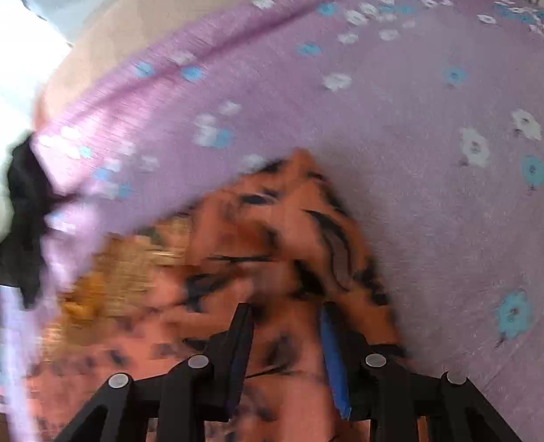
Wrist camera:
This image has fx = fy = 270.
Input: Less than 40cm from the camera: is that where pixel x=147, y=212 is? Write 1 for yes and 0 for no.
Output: 1
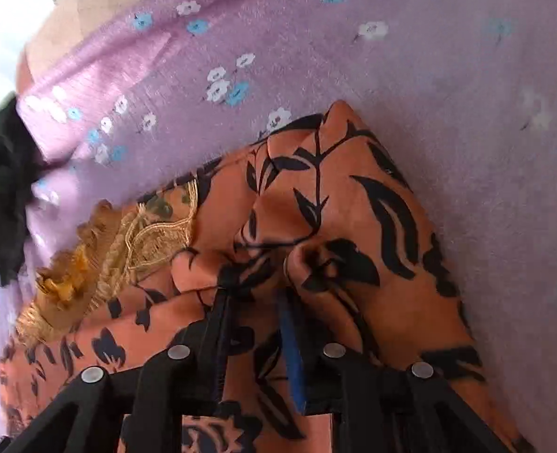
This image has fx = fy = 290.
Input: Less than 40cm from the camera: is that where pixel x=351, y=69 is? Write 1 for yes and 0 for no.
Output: 1
